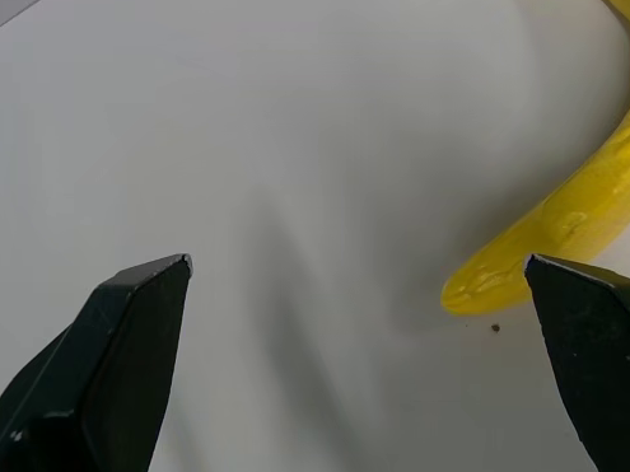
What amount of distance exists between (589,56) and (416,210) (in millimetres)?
78

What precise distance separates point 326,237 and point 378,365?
0.049m

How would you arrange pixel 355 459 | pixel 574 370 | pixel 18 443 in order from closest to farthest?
1. pixel 18 443
2. pixel 574 370
3. pixel 355 459

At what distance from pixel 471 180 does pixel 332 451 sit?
0.097m

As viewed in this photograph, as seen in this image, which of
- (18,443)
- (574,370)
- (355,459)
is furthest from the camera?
(355,459)

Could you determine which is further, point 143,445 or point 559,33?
point 559,33

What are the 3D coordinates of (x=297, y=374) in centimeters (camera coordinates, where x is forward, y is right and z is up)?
(16.6, -0.6, -4.6)

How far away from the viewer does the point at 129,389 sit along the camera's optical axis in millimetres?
69

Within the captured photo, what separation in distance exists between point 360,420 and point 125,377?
0.101m

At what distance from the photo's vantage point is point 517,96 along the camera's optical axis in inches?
6.70

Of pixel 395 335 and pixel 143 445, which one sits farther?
pixel 395 335

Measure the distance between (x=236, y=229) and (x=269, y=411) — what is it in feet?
0.226

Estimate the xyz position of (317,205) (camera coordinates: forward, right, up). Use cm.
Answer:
(18.5, 0.1, 1.1)

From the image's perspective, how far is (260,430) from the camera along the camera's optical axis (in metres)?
0.163

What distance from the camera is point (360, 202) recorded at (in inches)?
7.04

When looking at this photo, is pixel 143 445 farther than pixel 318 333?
No

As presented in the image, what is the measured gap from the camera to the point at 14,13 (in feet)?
1.015

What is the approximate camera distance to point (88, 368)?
0.205 feet

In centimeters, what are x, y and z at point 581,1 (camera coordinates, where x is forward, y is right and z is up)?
(17.7, 9.4, 8.3)

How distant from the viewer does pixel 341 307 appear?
0.554ft

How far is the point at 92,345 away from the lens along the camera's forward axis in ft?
0.215

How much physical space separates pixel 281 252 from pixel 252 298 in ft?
0.064

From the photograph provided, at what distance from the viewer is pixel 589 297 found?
0.262 feet
